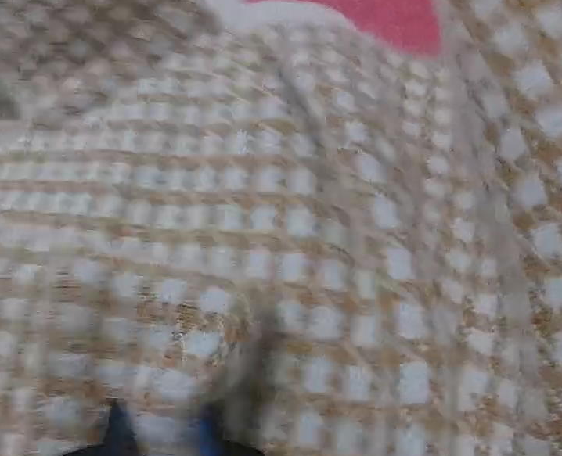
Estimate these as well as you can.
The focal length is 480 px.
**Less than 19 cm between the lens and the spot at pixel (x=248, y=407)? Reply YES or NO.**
YES

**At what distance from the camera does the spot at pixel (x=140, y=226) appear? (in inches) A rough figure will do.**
5 in

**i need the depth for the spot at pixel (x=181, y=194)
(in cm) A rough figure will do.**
14 cm

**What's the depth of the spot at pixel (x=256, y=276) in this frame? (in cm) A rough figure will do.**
12 cm

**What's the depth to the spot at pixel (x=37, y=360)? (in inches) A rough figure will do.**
4 in

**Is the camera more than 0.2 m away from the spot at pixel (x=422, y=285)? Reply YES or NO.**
NO

